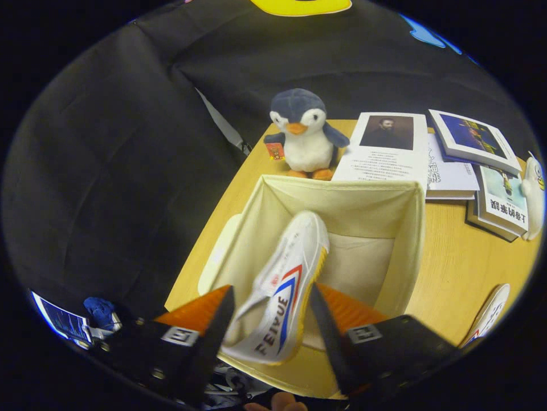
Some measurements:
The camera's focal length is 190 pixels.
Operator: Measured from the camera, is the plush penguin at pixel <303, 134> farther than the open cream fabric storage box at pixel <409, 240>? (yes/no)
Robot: Yes.
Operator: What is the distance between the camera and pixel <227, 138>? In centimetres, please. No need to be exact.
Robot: The range from the camera to pixel <227, 138> is 87 cm.
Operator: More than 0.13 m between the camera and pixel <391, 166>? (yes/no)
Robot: Yes.
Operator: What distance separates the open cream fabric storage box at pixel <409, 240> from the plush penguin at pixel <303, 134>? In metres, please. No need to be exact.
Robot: A straight line from the open cream fabric storage box at pixel <409, 240> to the plush penguin at pixel <303, 134> would be 0.26 m long.
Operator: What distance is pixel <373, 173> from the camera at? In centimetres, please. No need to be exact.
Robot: From where the picture was taken, pixel <373, 173> is about 27 cm away.
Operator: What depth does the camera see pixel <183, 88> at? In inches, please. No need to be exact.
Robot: Looking through the camera, pixel <183, 88> is about 24 in away.
